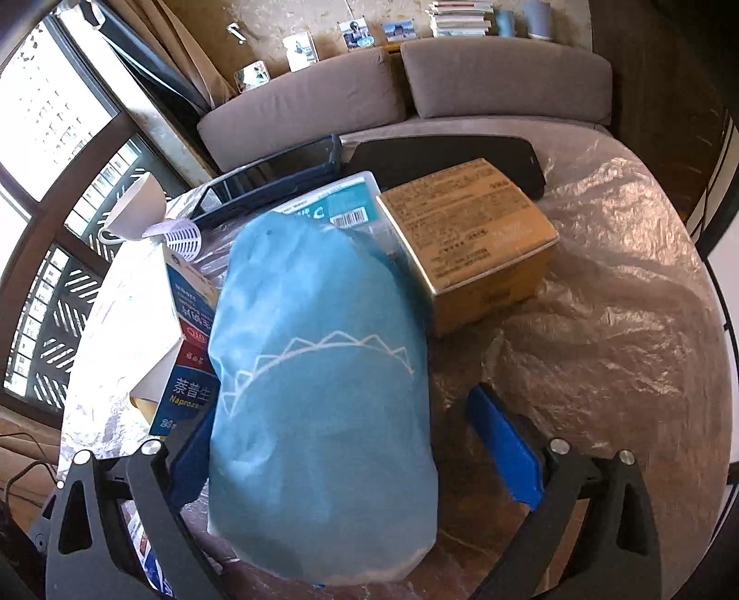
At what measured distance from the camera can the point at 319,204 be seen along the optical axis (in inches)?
6.24

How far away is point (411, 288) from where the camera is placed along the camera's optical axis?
10.9 cm

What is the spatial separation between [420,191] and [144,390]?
147mm

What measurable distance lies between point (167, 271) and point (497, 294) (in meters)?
0.151

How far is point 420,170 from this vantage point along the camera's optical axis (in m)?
0.171

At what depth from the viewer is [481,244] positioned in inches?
3.54

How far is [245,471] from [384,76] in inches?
48.16

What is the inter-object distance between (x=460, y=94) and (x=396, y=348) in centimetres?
120.5

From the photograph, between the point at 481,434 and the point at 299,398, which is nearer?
the point at 299,398

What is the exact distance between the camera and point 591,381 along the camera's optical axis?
9.0 centimetres

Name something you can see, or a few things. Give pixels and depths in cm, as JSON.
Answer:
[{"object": "brown cardboard box", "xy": [475, 239], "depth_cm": 9.1}, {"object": "blue bag", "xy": [318, 382], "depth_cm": 7.2}]

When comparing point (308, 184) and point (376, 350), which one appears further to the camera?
point (308, 184)

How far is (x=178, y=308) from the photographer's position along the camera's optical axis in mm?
109

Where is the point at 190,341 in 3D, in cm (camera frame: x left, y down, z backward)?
(6.8, 1.2, -10.3)

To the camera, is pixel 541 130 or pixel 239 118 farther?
pixel 239 118

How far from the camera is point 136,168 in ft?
3.287

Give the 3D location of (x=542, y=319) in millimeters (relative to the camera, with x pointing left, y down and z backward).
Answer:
(-85, 4, -111)

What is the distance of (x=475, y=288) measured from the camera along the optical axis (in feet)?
0.306
